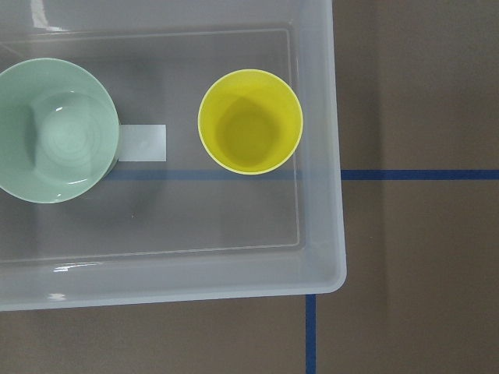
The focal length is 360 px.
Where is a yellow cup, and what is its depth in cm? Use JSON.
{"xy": [250, 117], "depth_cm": 33.9}
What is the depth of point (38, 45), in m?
0.34
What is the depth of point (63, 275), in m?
0.33
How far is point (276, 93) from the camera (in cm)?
28.3
